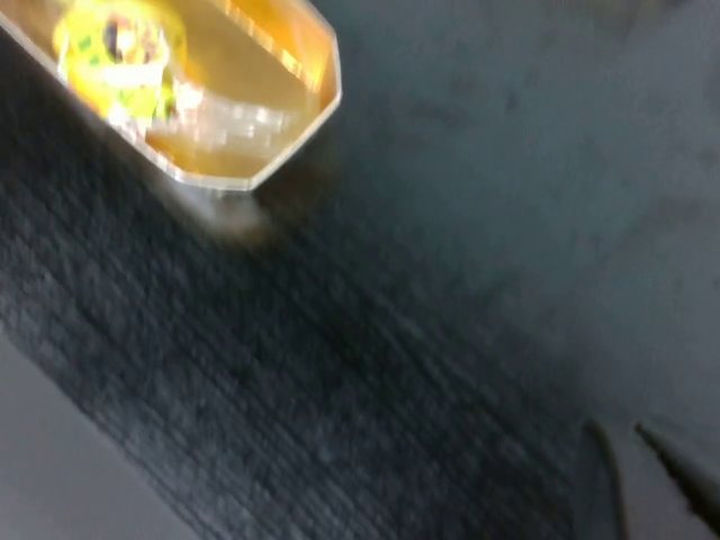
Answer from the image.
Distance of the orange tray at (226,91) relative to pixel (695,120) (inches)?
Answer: 9.2 inches.
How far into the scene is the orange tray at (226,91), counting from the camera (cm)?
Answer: 31.5 centimetres.
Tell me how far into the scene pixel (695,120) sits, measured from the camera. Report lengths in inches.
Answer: 13.6 inches.
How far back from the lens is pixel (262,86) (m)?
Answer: 0.318 metres.
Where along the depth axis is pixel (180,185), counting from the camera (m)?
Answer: 0.307 metres.
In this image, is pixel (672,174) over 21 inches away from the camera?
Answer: No.
